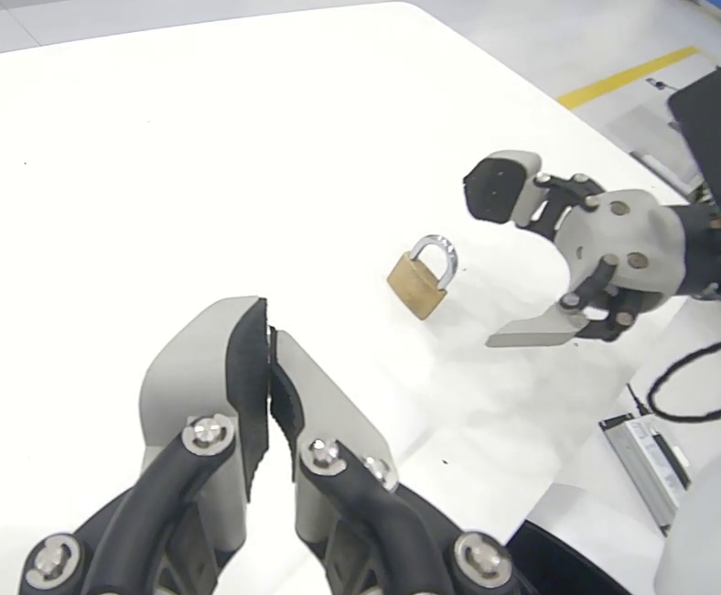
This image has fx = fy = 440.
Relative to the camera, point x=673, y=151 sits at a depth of 2630 millimeters.
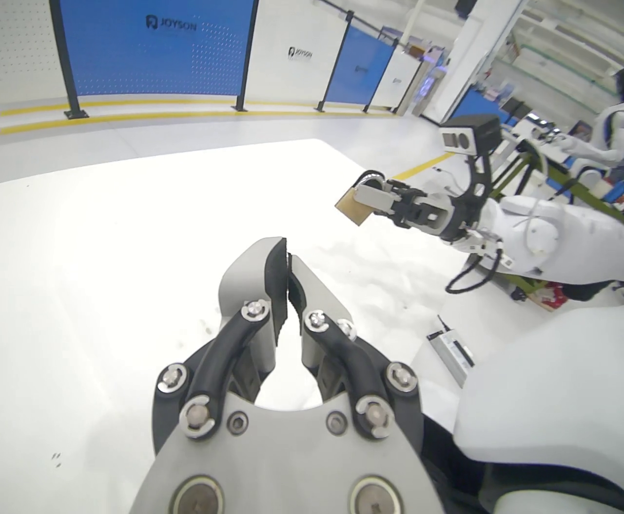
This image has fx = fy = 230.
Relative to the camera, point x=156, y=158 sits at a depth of 462 millimeters.
